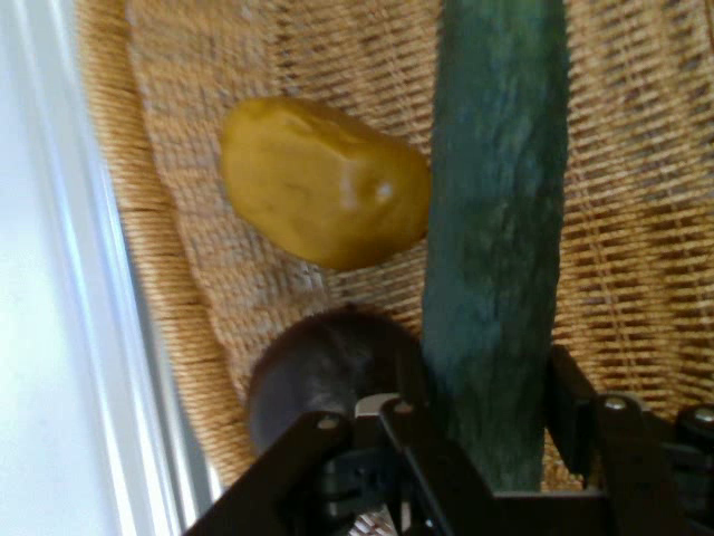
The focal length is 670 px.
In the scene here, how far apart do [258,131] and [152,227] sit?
0.060 meters

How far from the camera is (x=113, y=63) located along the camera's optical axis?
27.4 cm

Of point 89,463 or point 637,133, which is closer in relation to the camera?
point 637,133

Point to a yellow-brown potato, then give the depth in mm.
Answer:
[321, 180], 257 mm

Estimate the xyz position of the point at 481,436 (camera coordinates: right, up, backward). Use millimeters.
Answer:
(29, -40, -160)

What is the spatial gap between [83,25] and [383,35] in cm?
11.9

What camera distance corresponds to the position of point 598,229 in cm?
25.9

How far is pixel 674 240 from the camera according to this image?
0.814 feet

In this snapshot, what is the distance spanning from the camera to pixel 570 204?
262 millimetres

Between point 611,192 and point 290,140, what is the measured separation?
0.123 m

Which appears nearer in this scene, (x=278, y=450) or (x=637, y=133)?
(x=278, y=450)

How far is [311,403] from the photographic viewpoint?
24.6 centimetres

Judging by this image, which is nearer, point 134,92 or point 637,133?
point 637,133

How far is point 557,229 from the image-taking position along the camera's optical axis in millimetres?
159

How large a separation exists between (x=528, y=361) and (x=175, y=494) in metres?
0.312

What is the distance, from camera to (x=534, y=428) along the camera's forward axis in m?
0.163

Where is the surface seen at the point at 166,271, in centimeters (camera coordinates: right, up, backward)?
(-7.9, -0.2, -27.9)

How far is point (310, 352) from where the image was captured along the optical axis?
256 millimetres
